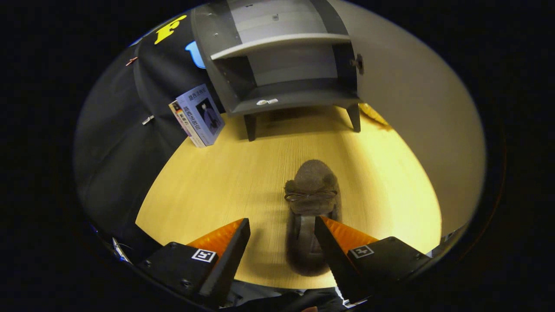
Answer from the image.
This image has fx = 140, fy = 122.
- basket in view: No
- distance from camera to the wooden floor at pixel [208, 182]: 0.357 metres
